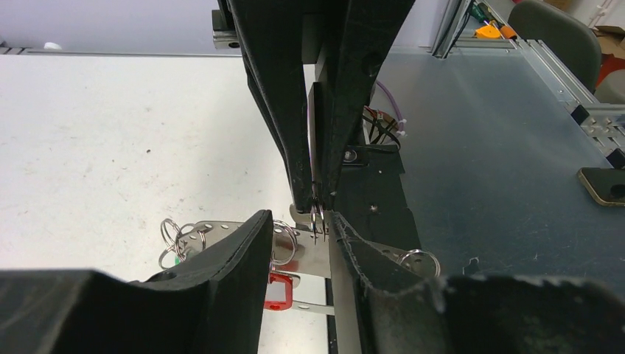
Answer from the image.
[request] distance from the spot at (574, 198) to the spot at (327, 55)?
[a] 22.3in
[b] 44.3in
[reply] a
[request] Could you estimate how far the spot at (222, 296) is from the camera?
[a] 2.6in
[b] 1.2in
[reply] a
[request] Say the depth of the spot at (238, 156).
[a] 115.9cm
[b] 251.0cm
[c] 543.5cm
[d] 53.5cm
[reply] d
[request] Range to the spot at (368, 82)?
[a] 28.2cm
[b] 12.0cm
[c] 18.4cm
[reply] b
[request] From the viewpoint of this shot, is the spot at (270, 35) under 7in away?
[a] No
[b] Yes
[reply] b
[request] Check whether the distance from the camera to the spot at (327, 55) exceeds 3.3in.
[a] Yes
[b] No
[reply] a
